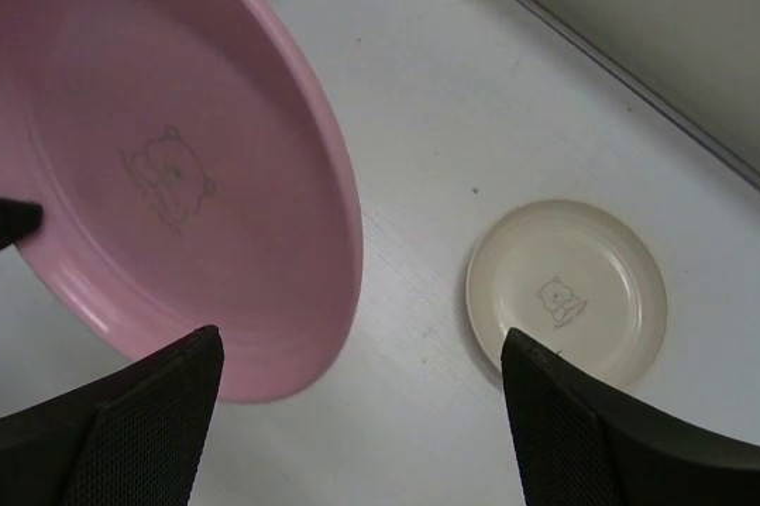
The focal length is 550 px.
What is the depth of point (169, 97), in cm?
20.8
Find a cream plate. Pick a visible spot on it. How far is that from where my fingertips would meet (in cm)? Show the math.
Where the fingertips would meet: at (360, 340), depth ≈ 14.9 cm
Cream plate: at (566, 291), depth ≈ 54.2 cm
Ahead = object depth - fingertip depth = 54.2 - 14.9 = 39.3 cm
Right of the fingertips ≈ 18.5 cm
Down from the fingertips ≈ -0.5 cm
Total distance = √(ahead² + right² + down²) = √(39.3² + 18.5² + (-0.5)²) = 43.4 cm
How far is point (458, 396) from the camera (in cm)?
50.7
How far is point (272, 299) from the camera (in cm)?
24.3
